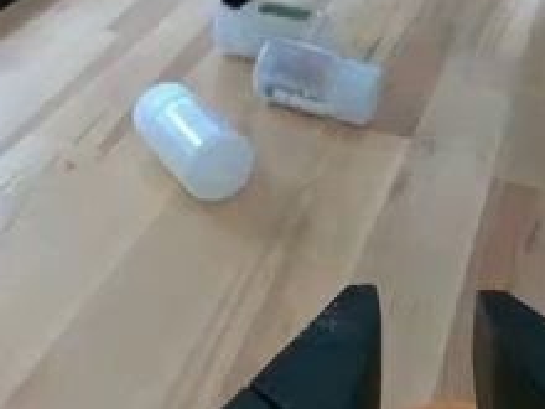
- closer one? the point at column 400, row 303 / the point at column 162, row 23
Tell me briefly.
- The point at column 400, row 303 sits closer.
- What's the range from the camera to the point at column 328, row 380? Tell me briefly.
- The point at column 328, row 380 sits about 79 mm away.
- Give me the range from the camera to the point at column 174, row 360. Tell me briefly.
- 299 mm or so.
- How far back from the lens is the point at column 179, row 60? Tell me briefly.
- 493 mm or so.
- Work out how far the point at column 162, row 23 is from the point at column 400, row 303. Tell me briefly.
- ~292 mm
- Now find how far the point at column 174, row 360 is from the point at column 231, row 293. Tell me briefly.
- ~40 mm
